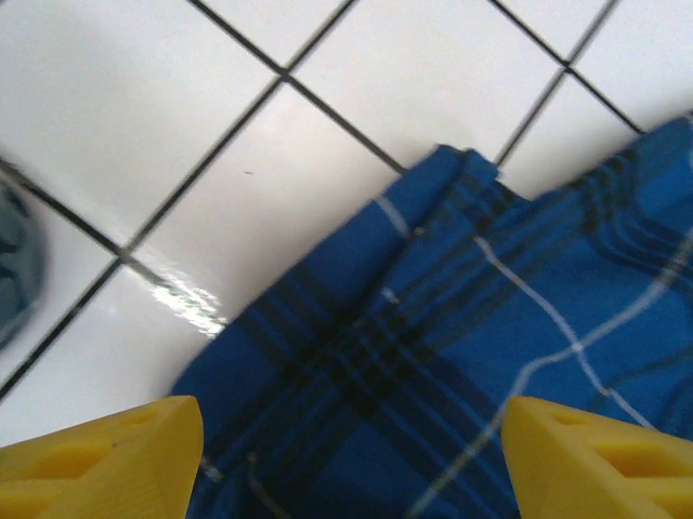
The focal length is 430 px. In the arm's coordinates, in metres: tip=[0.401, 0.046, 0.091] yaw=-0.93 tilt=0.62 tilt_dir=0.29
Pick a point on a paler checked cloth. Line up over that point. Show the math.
Paler checked cloth: at (354, 391)
Spot straight below the gripper: (307, 375)
Offset right in the picture ≈ 0.019 m
Offset up in the picture ≈ -0.008 m
Picture right, in the arm's axes = (cos(yaw), sin(yaw)) = (cos(-0.93), sin(-0.93)) = (0.598, -0.802)
Picture up, in the arm's axes = (-sin(yaw), cos(yaw)) = (0.802, 0.598)
Move = offset right × picture right + offset up × picture up = 0.019 × (0.598, -0.802) + (-0.008) × (0.802, 0.598) = (0.005, -0.020) m
Target = tip + move = (0.401, 0.046) + (0.005, -0.020) = (0.406, 0.026) m
Distance to move = √(0.005² + (-0.020)²) = 0.021 m
Lined up before the move (within 0.02 m)? 0.021 ≥ 0.02, so no
